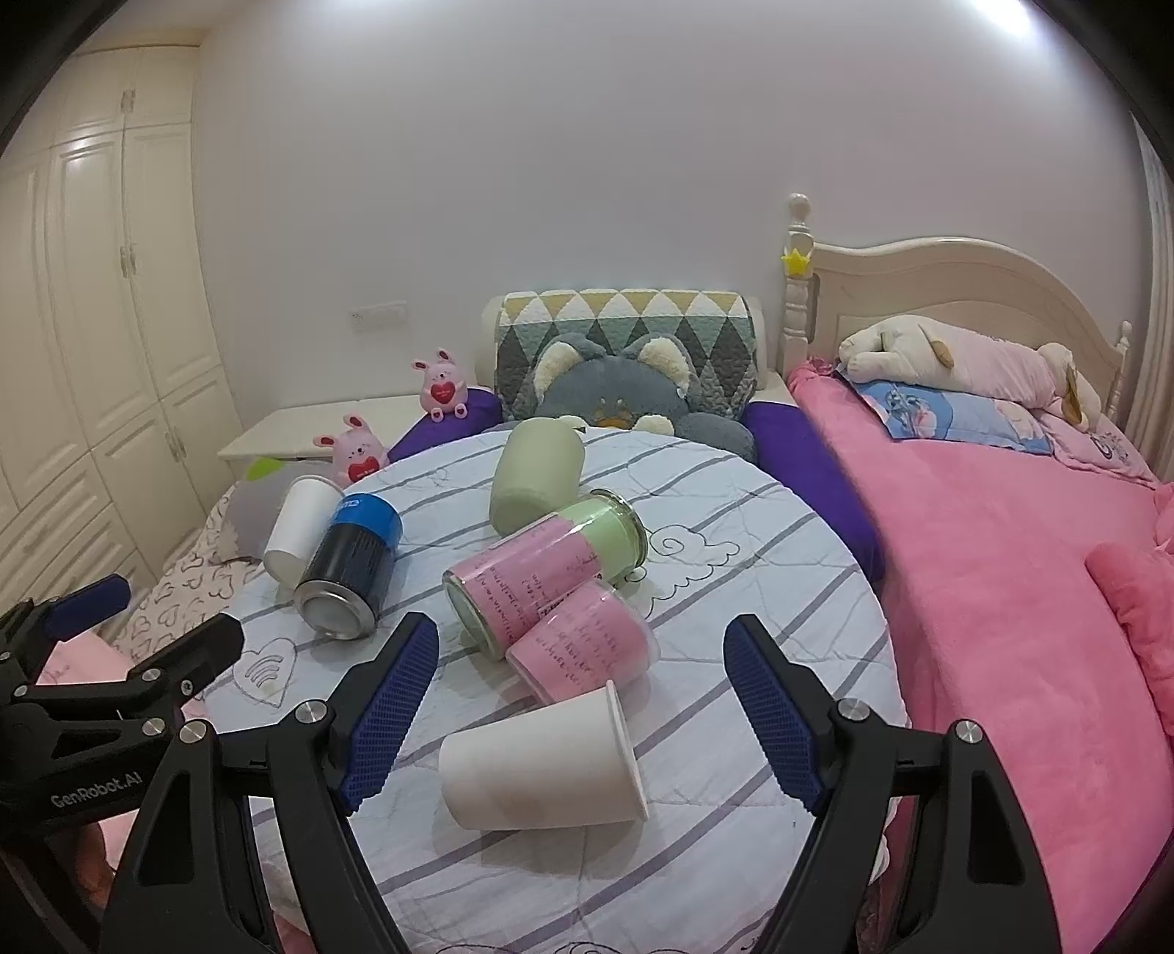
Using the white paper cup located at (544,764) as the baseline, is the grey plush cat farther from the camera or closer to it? Farther
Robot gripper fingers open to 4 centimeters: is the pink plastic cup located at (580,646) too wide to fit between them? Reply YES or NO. YES
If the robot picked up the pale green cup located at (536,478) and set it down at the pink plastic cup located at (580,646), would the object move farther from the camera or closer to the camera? Closer
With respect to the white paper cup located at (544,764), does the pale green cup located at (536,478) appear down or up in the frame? Up
